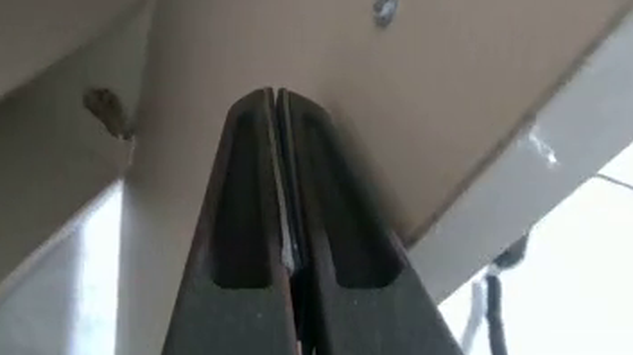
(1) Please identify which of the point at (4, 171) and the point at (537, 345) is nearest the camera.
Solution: the point at (4, 171)
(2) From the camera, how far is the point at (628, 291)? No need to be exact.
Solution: ~1077 mm
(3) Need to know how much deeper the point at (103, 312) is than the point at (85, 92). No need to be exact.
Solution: ~126 mm
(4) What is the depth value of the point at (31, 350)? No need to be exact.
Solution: ~666 mm
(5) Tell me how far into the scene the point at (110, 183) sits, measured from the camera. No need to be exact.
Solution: ~660 mm
